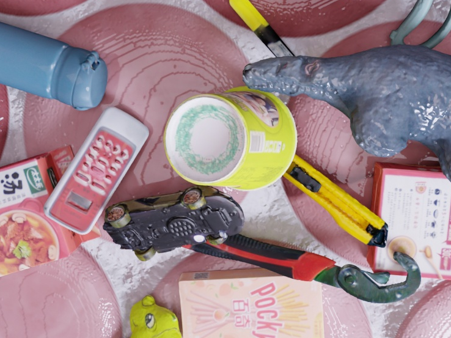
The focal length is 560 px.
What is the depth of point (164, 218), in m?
0.57
